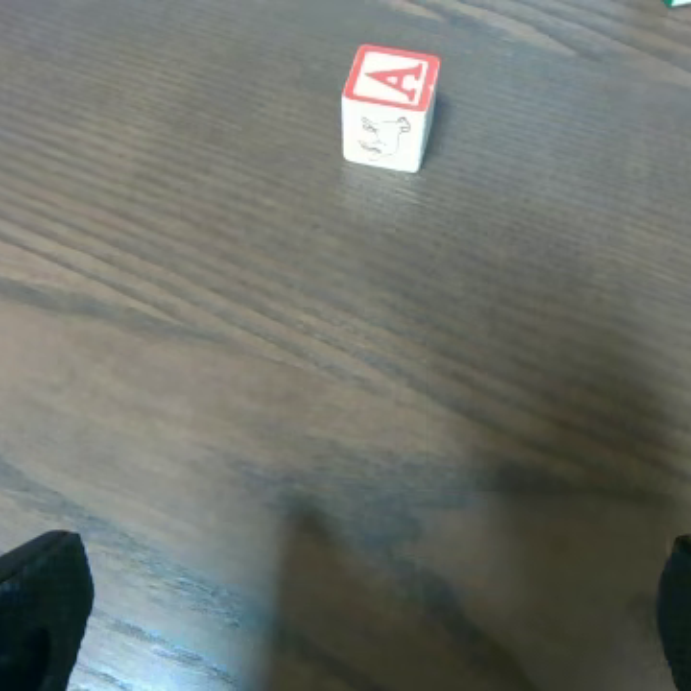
Question: teleop here, will the red-outlined block fit between the pads at 2 cm open? (yes/no)
Answer: No

